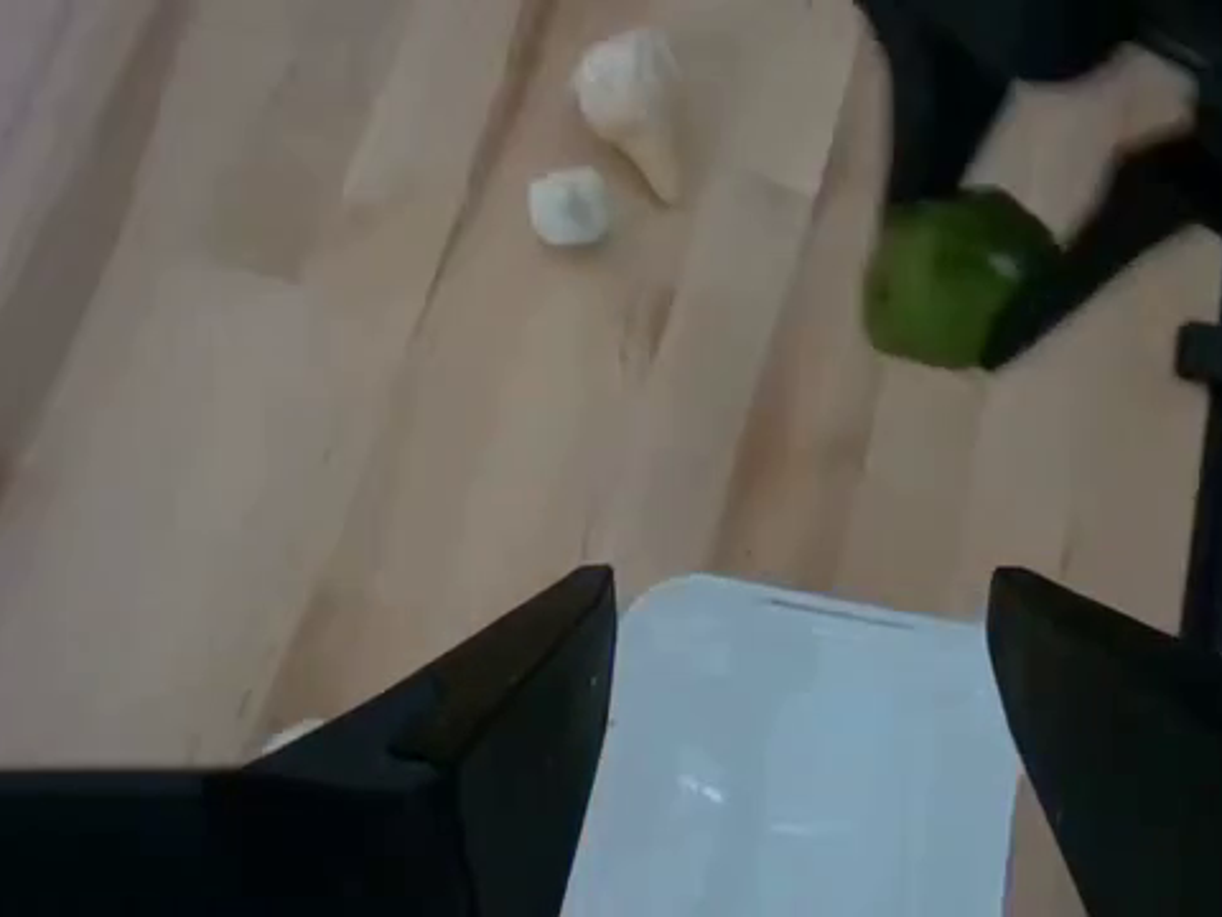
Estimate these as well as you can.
At a constant speed, which of the white garlic bulb located at <568, 202> or the lime-green fruit located at <966, 243> would the camera reach sooner if heading straight for it? Return JSON. Answer: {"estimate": "the lime-green fruit"}
Should I advise someone starting from the lime-green fruit located at <966, 243> to search to the right in the image for the white garlic bulb located at <568, 202>? Return JSON. Answer: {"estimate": "no"}
If the image were wrongly displayed as its mirror image, which way would one look from the white garlic bulb located at <568, 202> to find the lime-green fruit located at <966, 243>, right or left? Return JSON. Answer: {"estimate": "left"}
